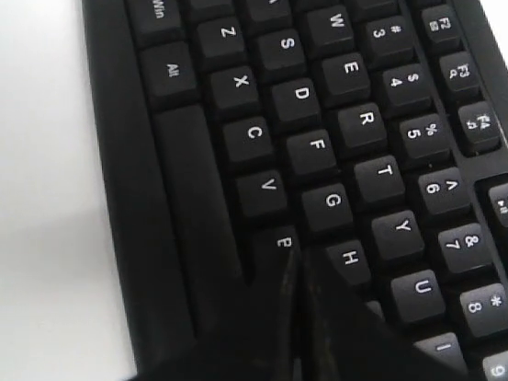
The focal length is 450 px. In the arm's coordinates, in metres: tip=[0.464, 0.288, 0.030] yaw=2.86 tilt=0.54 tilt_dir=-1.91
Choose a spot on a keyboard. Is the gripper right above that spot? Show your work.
Keyboard: pixel (303, 112)
Spot straight below the gripper: (295, 298)
Offset right in the picture ~ 0.002 m
Offset up in the picture ~ 0.060 m
Picture right, in the arm's axes = (cos(yaw), sin(yaw)) = (cos(2.86), sin(2.86)) = (-0.961, 0.278)
Picture up, in the arm's axes = (-sin(yaw), cos(yaw)) = (-0.278, -0.961)
Move = offset right * picture right + offset up * picture up = 0.002 * (-0.961, 0.278) + 0.060 * (-0.278, -0.961) = (-0.019, -0.057) m
New position = tip + move = (0.464, 0.288) + (-0.019, -0.057) = (0.445, 0.231) m
Distance to move = sqrt((-0.019)**2 + (-0.057)**2) = 0.060 m
Lined up (within 0.02 m)? 0.060 >= 0.02, so no
